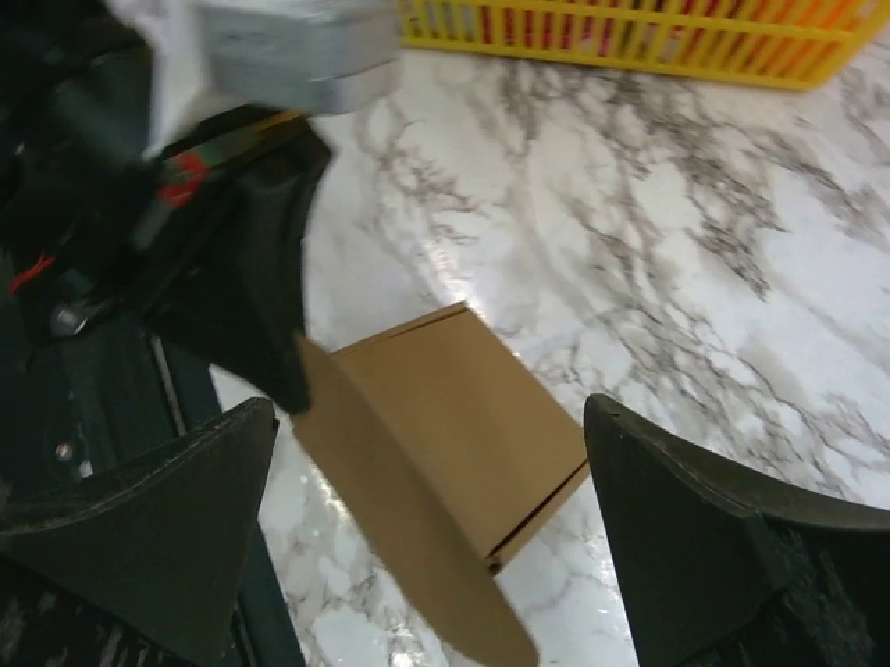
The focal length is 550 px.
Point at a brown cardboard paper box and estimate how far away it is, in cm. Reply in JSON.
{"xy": [447, 450], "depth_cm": 23.0}
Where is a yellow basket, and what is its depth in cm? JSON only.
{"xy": [765, 42], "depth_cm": 37.6}
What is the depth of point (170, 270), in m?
0.194
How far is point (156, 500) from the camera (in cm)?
9.0
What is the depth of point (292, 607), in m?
0.345
